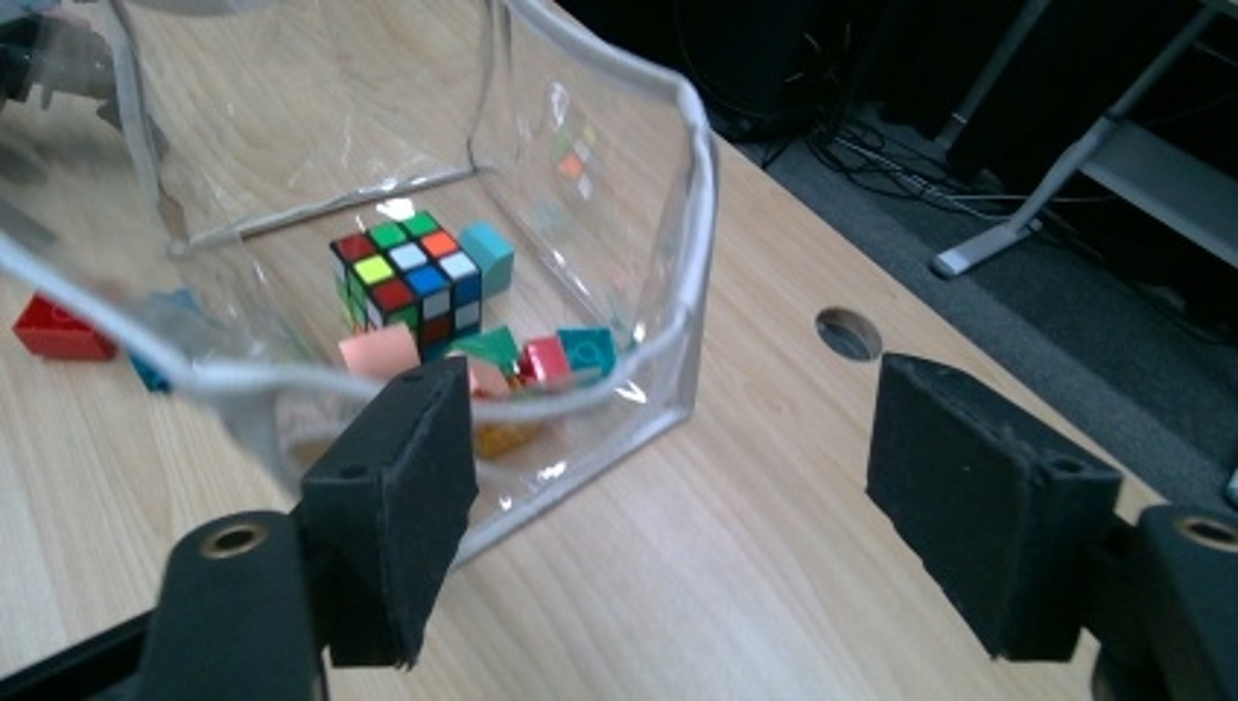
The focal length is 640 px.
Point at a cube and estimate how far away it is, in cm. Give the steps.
Pixel: (483, 240)
Opposite edges: (475, 222), (504, 287)
Size in pixels = √((504 - 475)² + (287 - 222)²) = 71 px
Physical size ≈ 4.2 cm
Distance from the camera = focal length × physical size / size in pixels = 640 × 4.2 / 71 = 37.9 cm
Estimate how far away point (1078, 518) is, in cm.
6.5
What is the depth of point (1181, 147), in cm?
150.0
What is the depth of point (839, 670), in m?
0.295
